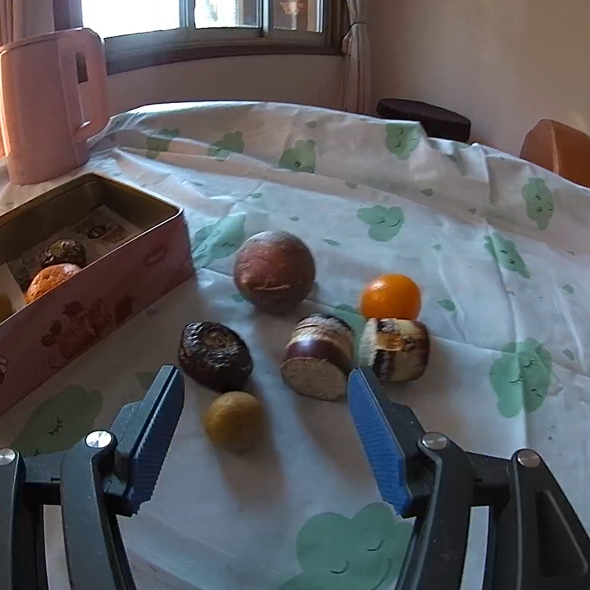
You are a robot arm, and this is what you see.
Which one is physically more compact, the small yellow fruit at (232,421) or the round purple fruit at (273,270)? the small yellow fruit
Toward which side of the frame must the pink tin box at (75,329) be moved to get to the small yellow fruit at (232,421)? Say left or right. right
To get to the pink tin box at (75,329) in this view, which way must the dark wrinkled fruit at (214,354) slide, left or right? left
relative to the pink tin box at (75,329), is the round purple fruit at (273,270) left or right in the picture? right
